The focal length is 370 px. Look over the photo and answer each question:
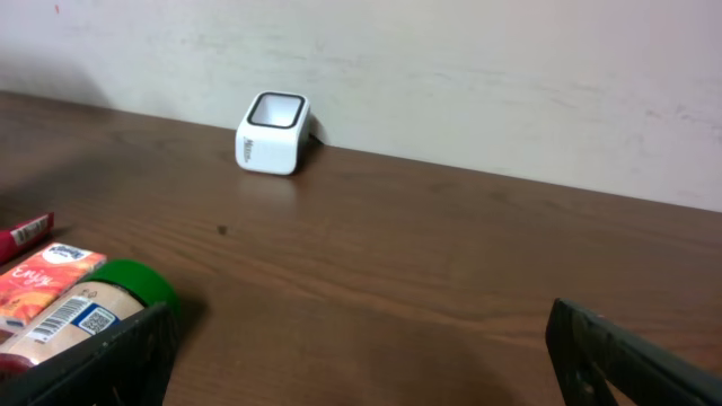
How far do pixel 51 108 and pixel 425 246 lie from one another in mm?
727

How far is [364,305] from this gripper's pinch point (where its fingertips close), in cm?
23.5

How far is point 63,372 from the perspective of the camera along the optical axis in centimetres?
6.7

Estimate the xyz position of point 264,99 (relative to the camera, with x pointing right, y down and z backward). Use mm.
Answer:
(-138, -151, -542)

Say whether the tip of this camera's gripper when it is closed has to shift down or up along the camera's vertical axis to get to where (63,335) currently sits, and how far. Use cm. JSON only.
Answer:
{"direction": "down", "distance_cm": 3.9}

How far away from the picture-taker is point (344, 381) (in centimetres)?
25.9

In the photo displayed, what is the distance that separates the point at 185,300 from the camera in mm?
310

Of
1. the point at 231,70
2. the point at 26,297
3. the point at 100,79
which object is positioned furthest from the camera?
the point at 100,79

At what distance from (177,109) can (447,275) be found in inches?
22.16

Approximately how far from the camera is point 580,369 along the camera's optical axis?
0.260 ft

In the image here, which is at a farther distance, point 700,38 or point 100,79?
point 100,79

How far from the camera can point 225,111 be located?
639mm

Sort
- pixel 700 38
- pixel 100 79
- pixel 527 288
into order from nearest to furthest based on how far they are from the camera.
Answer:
1. pixel 527 288
2. pixel 700 38
3. pixel 100 79

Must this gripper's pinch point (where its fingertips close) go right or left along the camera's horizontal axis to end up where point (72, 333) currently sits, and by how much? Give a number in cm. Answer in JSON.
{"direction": "left", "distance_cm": 15.8}

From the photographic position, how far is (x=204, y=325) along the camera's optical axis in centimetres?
29.0

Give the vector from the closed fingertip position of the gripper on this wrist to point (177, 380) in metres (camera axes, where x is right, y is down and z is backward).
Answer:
(-0.123, 0.088, -0.154)

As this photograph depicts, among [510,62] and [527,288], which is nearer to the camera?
[527,288]

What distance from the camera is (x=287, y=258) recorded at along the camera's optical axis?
0.369 m

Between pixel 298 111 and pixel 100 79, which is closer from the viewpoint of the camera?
pixel 298 111

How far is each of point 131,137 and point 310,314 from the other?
1.560 feet

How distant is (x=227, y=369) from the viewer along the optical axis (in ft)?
0.851

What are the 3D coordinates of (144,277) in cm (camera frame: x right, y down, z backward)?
(-14.5, 5.2, -24.8)

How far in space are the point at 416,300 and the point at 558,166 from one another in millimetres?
365

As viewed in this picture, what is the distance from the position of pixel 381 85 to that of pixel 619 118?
13.31 inches

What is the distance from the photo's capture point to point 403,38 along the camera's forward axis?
0.519 m

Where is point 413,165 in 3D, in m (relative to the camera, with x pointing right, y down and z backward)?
(0.089, -0.058, -0.584)

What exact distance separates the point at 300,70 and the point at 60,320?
0.466 m
